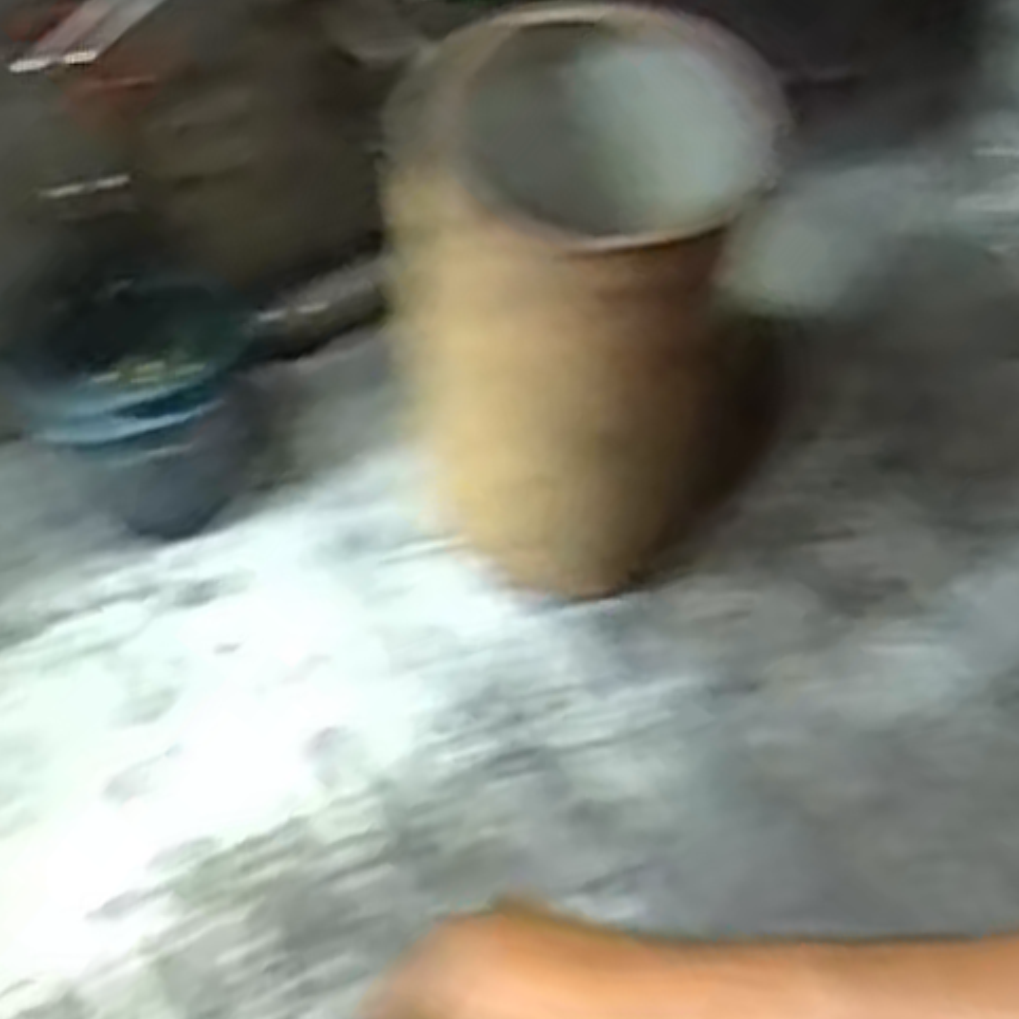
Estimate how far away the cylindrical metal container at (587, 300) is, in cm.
69.6
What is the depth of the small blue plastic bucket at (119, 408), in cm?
75.4
